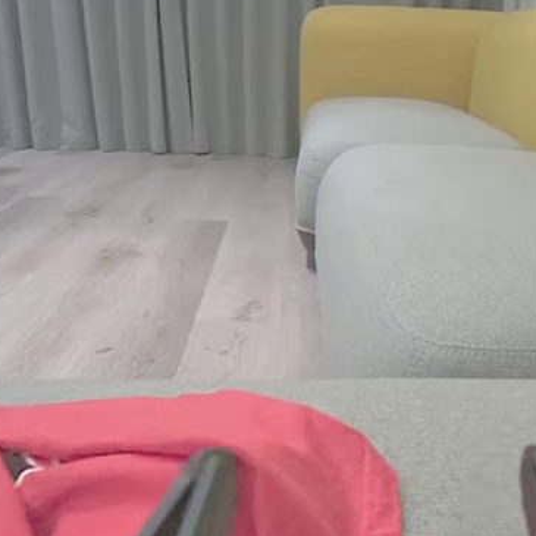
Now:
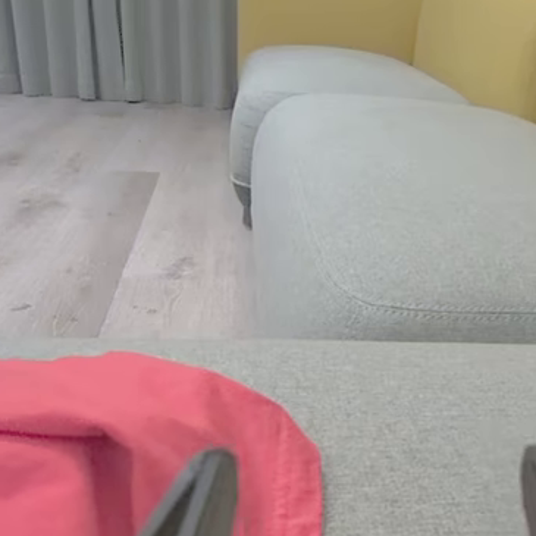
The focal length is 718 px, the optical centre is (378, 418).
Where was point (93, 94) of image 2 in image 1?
[164, 148]
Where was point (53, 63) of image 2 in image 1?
[127, 120]
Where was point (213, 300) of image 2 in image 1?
[280, 340]
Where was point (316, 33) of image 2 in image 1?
[374, 83]
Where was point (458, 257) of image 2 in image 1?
[515, 299]
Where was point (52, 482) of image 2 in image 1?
hidden
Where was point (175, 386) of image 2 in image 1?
[278, 418]
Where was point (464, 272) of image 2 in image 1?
[521, 313]
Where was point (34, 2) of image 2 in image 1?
[110, 64]
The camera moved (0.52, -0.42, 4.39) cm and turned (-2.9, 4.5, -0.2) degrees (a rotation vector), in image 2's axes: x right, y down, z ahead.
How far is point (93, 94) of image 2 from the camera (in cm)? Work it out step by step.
In image 1: (164, 148)
Lens distortion: small
With the camera's turn undone = (164, 148) rotated by (2.9, -4.5, 0.2) degrees = (97, 97)
Disparity in x = 97 - 93 = 4 px, too small to triangulate
Depth ~ 321.2 cm
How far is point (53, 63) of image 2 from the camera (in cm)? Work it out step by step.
In image 1: (127, 120)
Lens distortion: too large to triangulate
Depth ~ 312.1 cm
